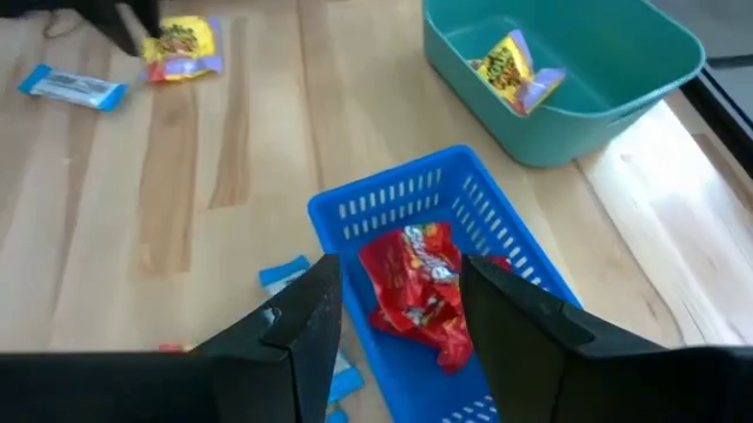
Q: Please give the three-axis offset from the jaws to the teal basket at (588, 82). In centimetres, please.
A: right: 18.8 centimeters / up: 4.1 centimeters / forward: 27.7 centimeters
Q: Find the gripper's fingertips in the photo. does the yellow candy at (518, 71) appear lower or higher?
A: higher
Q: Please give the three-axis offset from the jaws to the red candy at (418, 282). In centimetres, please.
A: right: 1.6 centimeters / down: 6.9 centimeters / forward: 10.7 centimeters
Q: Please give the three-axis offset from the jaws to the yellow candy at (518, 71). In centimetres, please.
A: right: 11.5 centimeters / up: 5.1 centimeters / forward: 25.9 centimeters
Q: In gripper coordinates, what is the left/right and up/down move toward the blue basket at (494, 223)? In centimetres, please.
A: right: 6.5 centimeters / down: 3.9 centimeters
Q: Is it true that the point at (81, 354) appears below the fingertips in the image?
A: yes
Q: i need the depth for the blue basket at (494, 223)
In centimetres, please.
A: 24.3 centimeters
